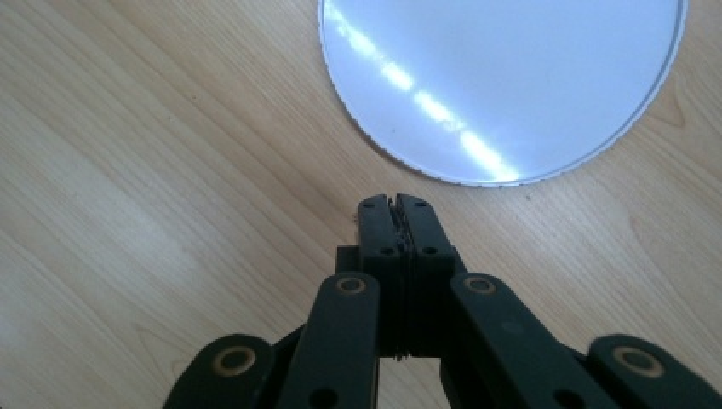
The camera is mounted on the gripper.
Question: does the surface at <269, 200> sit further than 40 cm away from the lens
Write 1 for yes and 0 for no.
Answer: 0

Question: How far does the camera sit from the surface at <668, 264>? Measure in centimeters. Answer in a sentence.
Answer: Seen from the camera, the surface at <668, 264> lies at a depth of 19.0 cm.

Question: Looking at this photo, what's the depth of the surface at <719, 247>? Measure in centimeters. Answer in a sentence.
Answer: The distance between the lens and the surface at <719, 247> is 18.8 cm.

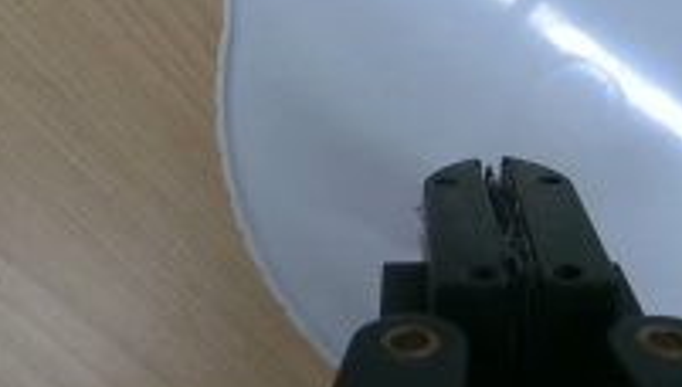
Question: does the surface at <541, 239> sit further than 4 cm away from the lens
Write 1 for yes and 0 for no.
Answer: 1

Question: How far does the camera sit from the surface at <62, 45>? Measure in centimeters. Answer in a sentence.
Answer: Seen from the camera, the surface at <62, 45> lies at a depth of 20.0 cm.

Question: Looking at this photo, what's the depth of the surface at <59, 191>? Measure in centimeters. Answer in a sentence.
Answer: The distance between the lens and the surface at <59, 191> is 20.3 cm.

